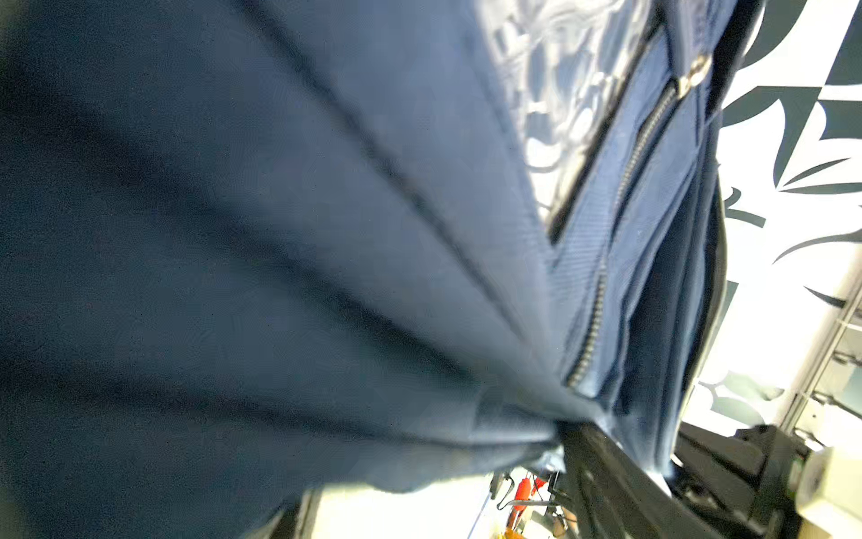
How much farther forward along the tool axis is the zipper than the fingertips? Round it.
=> 8 centimetres
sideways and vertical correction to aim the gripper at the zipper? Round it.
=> right: 10 centimetres, then up: 9 centimetres
